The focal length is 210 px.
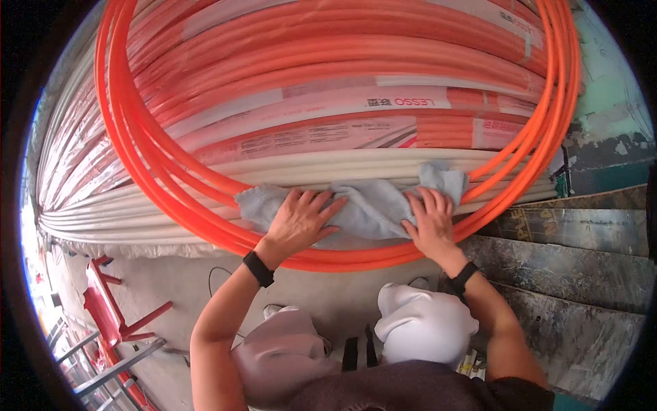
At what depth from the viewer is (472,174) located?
0.408 meters

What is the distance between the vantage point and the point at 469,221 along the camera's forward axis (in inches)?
18.57

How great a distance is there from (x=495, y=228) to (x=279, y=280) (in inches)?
26.31

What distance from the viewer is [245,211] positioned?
0.360 m

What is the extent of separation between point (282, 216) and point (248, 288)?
0.446 ft

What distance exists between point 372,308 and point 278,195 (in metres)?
0.446

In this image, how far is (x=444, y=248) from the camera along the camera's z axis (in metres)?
0.370

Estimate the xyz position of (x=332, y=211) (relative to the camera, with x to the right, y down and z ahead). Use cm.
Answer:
(-1.8, -0.2, 38.7)

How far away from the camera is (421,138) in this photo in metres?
0.430

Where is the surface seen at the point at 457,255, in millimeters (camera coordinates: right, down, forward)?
(220, 82, 358)

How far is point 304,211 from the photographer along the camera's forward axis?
1.182 feet

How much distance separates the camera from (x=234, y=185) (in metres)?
0.350

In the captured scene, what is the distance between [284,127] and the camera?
1.280ft

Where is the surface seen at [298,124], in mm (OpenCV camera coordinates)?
(-90, -177, 392)

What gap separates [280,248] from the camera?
34.1cm
